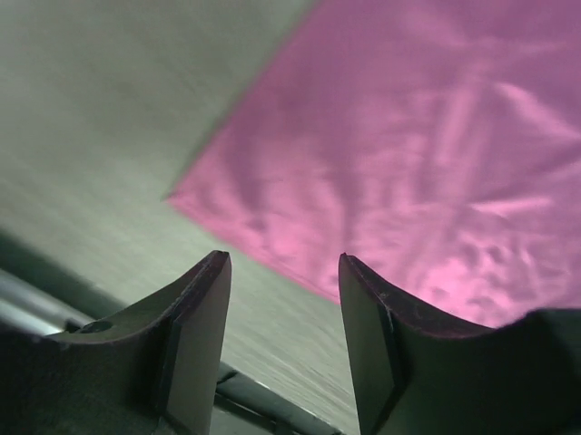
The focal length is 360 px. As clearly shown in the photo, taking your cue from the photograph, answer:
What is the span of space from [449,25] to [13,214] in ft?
0.767

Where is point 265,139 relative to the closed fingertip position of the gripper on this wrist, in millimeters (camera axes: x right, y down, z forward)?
(-10, -59, 33)

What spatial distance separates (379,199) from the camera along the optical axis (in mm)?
222

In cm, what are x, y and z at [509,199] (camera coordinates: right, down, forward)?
(15.6, -1.4, 25.2)

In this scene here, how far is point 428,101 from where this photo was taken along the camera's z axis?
0.194m

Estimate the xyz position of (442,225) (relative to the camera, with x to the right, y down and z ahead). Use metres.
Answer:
(0.105, 0.004, 0.248)

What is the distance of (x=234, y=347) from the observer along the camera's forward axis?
0.262 m

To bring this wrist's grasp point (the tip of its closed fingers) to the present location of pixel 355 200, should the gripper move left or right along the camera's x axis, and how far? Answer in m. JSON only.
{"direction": "right", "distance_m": 0.042}

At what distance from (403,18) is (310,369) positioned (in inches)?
10.32

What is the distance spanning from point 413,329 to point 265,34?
5.52 inches

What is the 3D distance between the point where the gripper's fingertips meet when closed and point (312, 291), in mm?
108

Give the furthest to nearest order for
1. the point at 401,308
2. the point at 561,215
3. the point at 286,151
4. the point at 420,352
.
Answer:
the point at 561,215, the point at 286,151, the point at 401,308, the point at 420,352

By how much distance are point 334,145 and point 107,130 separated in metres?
0.112

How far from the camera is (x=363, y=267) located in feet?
0.419

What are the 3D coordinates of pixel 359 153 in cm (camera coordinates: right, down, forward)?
(3.9, -3.7, 20.1)

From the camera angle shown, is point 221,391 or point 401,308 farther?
point 221,391

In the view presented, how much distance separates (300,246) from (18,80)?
0.529 ft

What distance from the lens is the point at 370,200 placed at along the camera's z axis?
0.221 m

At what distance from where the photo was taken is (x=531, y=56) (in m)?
0.196

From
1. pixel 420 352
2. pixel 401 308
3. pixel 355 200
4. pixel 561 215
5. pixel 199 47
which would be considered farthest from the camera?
pixel 561 215

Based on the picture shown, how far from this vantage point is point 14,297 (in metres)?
0.201

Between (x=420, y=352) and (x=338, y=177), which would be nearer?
(x=420, y=352)

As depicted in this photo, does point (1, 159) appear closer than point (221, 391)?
Yes

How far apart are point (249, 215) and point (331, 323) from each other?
0.399 feet

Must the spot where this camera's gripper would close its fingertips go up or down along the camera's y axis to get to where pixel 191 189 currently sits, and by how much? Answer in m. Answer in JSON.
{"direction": "up", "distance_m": 0.034}

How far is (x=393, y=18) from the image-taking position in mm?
167

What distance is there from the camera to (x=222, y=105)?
0.169 meters
